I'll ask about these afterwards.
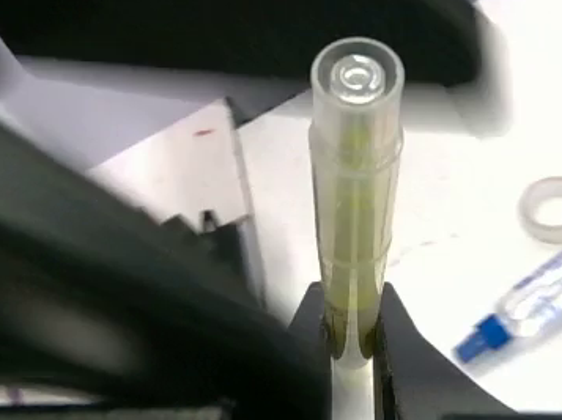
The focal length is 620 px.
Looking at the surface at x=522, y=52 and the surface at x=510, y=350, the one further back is the surface at x=522, y=52.
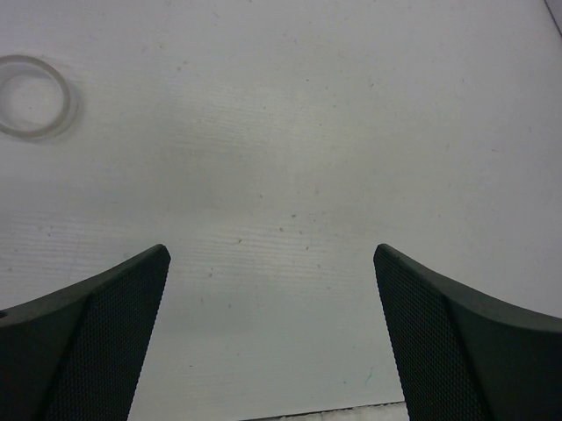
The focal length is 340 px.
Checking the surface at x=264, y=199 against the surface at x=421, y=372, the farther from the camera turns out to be the surface at x=264, y=199.
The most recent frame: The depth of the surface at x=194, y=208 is 267 millimetres.
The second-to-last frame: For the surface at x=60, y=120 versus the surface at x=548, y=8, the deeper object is the surface at x=60, y=120.
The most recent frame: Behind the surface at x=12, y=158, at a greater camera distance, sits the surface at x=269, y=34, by 42 millimetres.
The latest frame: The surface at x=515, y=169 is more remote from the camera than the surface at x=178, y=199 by 104 millimetres.
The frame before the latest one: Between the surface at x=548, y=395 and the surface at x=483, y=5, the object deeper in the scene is the surface at x=483, y=5.
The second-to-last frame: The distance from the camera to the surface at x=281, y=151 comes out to 653 millimetres.
